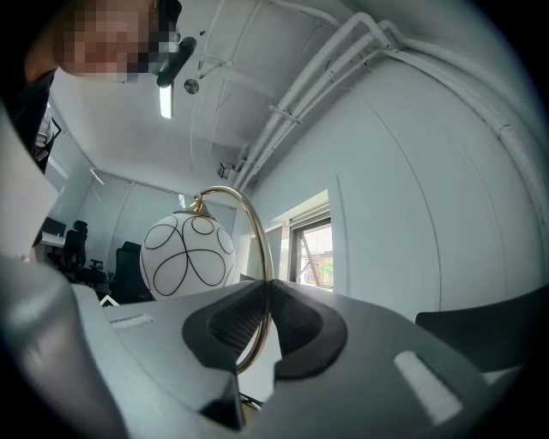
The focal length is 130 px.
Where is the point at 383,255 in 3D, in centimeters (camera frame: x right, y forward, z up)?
(53.5, 51.2, -19.0)

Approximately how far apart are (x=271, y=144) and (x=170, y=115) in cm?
153.0

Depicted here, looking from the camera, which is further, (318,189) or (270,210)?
(270,210)

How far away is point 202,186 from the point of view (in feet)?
8.069

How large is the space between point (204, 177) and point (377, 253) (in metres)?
3.014

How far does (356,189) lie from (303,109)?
1124mm

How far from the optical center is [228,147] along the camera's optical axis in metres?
2.701

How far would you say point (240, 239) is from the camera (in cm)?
255.4

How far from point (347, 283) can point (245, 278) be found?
1.585m

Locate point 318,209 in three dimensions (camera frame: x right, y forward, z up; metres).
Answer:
(0.426, 1.196, 0.065)

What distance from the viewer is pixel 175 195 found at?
2.151 meters

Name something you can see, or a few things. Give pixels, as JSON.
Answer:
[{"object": "shade", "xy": [190, 258]}]

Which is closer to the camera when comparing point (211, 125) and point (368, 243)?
point (368, 243)

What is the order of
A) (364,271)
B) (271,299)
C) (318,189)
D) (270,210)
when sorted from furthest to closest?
(270,210)
(318,189)
(364,271)
(271,299)

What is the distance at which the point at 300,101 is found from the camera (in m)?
1.091

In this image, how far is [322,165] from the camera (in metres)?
1.049

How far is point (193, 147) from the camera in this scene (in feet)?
8.011

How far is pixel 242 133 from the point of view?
2.331m
